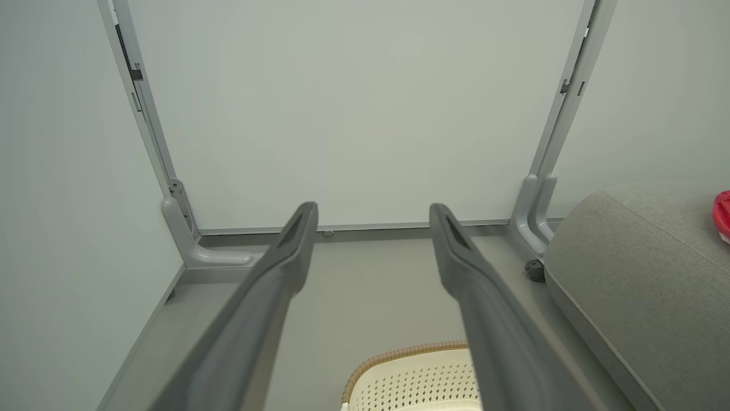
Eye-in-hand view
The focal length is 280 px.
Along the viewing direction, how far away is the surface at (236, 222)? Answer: approx. 776 mm
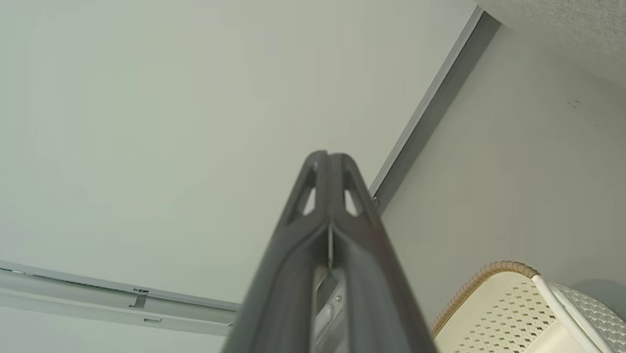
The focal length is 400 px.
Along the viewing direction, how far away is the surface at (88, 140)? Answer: approx. 791 mm
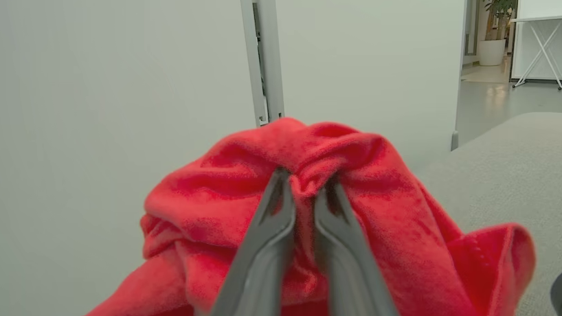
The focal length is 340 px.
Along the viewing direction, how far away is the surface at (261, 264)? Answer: approx. 71 mm
